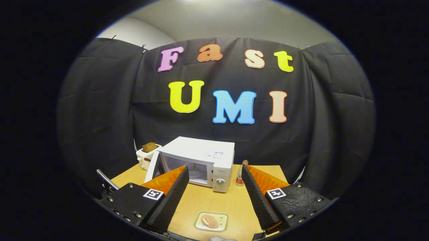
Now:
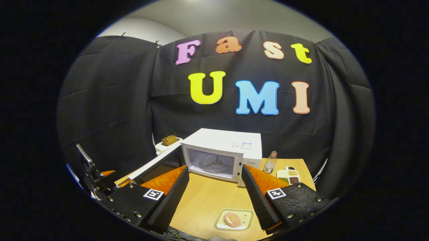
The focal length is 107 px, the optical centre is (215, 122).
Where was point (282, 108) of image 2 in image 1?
[258, 118]
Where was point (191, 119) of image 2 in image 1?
[170, 126]
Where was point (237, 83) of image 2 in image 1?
[215, 93]
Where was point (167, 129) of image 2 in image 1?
[147, 135]
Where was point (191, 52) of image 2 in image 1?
[173, 59]
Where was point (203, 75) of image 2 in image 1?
[182, 83]
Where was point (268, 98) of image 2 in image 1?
[245, 108]
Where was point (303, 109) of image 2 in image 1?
[280, 118]
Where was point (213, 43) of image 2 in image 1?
[196, 50]
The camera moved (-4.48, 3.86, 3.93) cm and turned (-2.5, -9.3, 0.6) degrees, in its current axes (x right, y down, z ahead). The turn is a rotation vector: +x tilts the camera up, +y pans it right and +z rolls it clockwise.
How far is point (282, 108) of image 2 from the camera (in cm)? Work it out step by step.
In image 1: (258, 118)
Lens distortion: too large to triangulate
Estimated depth: about 71.1 cm
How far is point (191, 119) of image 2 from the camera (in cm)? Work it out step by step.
In image 1: (170, 126)
Lens distortion: small
Without the rotation = (170, 126) rotated by (2.5, 9.3, -0.6) degrees = (189, 122)
Disparity in y = 122 - 119 = 3 px, too small to triangulate
Estimated depth: about 94.9 cm
